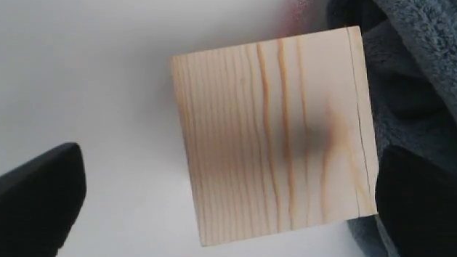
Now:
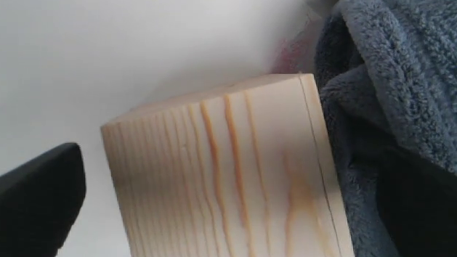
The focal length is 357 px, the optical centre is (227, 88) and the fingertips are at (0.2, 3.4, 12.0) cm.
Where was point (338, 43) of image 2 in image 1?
[347, 3]
